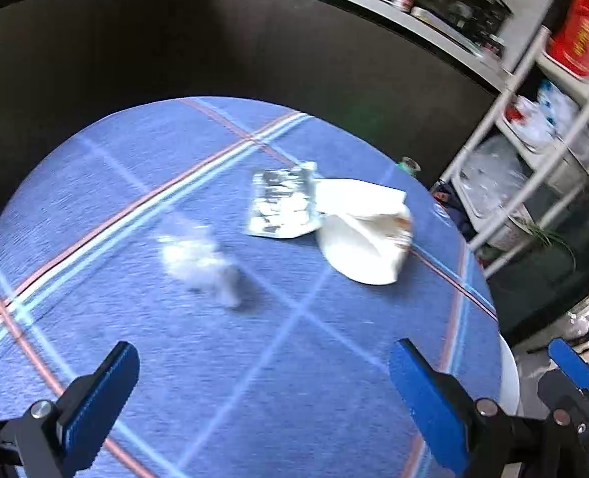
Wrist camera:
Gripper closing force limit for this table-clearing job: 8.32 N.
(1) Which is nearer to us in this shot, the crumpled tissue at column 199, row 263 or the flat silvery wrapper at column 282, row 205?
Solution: The crumpled tissue
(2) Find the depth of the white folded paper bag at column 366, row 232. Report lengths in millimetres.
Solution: Around 257 mm
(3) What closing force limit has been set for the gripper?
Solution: 8.32 N
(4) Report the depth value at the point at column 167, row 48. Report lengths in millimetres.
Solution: Around 881 mm
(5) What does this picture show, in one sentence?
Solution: A gripper's two fingers reach over a round table with a blue checked covering, on which lie a few pieces of light-coloured litter.
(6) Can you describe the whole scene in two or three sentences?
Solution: A round table covered in blue with striped lines holds a crumpled white piece, a flat silvery piece and a folded white paper-like item. Dark gripper fingers with blue inner faces come in from the lower corners. Behind the table on the right is a light-framed rack holding plastic bags and other items, against a dark background.
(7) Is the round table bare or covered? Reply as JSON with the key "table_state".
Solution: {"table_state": "covered"}
